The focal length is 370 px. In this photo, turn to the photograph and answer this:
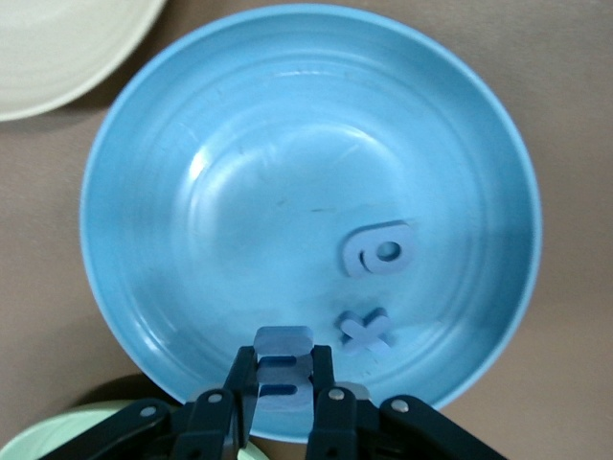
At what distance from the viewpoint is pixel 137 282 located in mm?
182

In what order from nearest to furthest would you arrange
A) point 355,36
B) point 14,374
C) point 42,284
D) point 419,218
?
point 355,36 → point 419,218 → point 42,284 → point 14,374

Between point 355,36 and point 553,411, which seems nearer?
point 355,36

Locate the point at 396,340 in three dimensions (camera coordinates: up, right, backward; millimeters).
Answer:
(-57, 46, -194)

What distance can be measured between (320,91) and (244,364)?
0.115 meters

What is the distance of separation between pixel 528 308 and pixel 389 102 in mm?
129

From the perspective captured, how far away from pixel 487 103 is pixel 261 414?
18.5 centimetres

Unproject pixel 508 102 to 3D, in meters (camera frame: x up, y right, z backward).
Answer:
(0.058, 0.089, -0.164)

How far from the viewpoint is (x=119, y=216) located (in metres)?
0.172

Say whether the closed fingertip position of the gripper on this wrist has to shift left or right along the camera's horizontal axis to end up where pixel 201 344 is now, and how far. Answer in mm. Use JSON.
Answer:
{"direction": "left", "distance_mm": 46}

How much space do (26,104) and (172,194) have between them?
6.8 centimetres

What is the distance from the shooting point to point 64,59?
15.8cm

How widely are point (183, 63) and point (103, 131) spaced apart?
0.140 ft

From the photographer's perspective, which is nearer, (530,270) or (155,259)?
(530,270)

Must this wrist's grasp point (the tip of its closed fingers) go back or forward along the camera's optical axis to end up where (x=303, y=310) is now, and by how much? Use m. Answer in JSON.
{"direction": "forward", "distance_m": 0.031}

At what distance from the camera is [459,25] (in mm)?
157

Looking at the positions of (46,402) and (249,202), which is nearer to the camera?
(249,202)

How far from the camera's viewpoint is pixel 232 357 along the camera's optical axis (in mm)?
201

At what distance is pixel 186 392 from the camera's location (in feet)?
0.626

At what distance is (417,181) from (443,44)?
0.060 meters

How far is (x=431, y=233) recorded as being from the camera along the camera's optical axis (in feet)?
0.580

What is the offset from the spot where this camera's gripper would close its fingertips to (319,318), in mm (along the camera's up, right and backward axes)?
(14, 17, -32)

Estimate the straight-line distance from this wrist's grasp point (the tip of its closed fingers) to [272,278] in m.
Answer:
0.045

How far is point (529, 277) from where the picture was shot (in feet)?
0.518

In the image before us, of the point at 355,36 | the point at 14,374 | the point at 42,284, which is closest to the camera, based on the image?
the point at 355,36

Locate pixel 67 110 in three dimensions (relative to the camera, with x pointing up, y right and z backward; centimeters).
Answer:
(5.8, -11.6, -17.7)

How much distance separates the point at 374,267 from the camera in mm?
183
